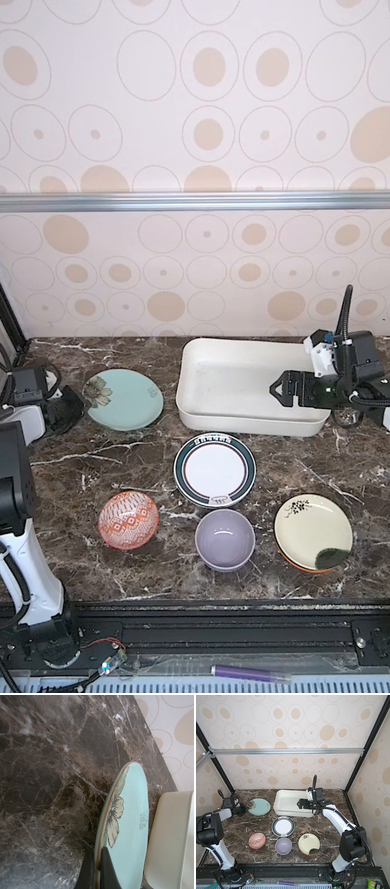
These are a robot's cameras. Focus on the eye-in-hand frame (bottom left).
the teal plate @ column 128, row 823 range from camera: 18 centimeters.
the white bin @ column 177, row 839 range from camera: 24 centimeters.
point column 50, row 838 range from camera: 12 centimeters.
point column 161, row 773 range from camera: 34 centimeters.
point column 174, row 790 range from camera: 43 centimeters.
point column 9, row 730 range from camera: 10 centimeters.
